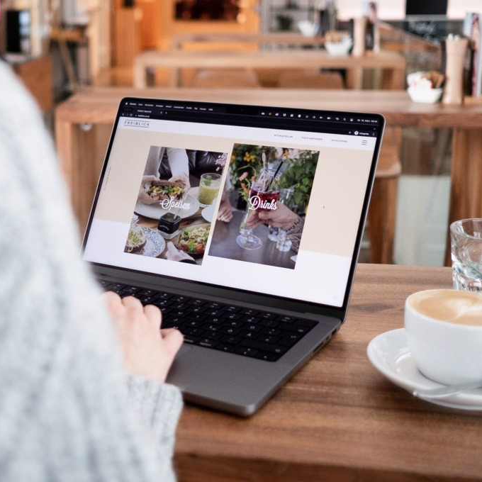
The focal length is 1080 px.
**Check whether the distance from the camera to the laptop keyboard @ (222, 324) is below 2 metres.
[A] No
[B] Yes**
[B] Yes

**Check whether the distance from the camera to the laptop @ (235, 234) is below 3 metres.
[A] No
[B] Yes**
[B] Yes

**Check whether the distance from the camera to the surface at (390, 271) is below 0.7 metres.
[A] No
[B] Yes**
[A] No

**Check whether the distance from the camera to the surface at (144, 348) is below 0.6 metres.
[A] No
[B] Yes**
[A] No

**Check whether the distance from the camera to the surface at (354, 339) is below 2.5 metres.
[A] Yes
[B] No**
[A] Yes

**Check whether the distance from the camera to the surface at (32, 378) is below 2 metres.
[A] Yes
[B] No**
[A] Yes

